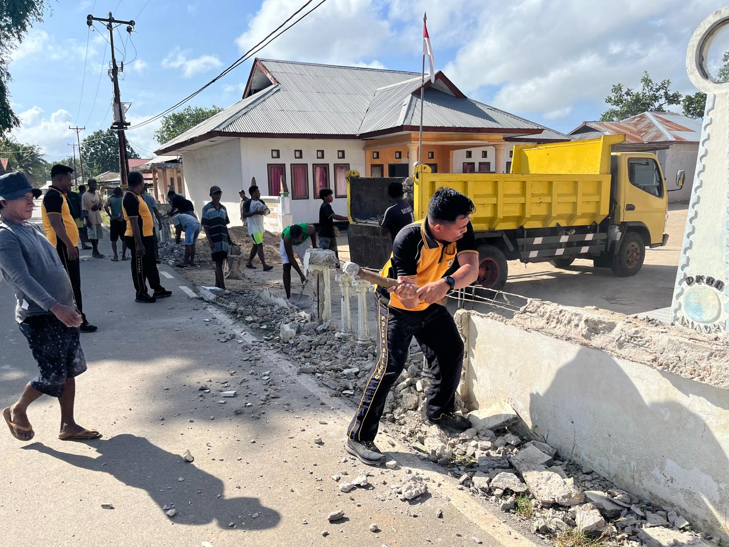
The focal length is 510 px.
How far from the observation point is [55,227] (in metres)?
5.66

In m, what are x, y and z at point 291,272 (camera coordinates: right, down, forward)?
(-1.46, -0.02, 10.22)

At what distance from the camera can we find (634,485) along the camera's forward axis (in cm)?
280

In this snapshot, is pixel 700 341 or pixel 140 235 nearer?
pixel 700 341

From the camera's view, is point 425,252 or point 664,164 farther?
point 664,164

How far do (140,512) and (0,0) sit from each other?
21.6 m

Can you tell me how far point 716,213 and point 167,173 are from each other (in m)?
33.6

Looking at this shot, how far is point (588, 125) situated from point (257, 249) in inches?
1103

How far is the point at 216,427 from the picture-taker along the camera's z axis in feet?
12.2

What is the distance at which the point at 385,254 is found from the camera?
8188mm

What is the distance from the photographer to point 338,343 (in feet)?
17.9

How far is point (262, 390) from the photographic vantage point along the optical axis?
437 centimetres

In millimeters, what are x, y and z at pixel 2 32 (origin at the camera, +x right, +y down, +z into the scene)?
(-13185, -8765, 18484)

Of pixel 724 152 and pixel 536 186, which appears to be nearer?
pixel 724 152

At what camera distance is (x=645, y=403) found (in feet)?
8.85

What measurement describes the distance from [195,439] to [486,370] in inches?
83.6

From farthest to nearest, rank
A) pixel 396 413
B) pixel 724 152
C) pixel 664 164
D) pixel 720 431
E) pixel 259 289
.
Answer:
pixel 664 164
pixel 259 289
pixel 724 152
pixel 396 413
pixel 720 431

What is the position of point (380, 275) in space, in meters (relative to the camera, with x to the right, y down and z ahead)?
(0.10, 0.01, 3.15)

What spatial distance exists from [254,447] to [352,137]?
15436 millimetres

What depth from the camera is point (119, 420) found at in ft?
12.5

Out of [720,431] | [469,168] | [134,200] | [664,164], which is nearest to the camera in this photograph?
[720,431]

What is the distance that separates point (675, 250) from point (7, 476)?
1480 cm

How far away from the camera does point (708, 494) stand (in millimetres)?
2473
